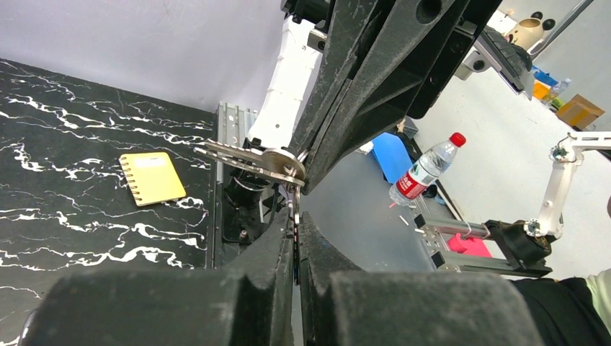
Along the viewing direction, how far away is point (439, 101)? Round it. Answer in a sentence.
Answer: From the lens, point (439, 101) is about 275 cm away.
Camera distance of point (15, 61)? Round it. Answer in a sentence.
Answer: The estimated depth of point (15, 61) from the camera is 58 cm.
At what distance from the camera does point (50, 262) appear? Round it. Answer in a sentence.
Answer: The camera sees point (50, 262) at a depth of 39 cm.
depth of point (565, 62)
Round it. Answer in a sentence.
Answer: Point (565, 62) appears at a camera distance of 220 cm.
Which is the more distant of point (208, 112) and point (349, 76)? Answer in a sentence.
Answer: Of point (208, 112) and point (349, 76), the camera is farther from point (208, 112).
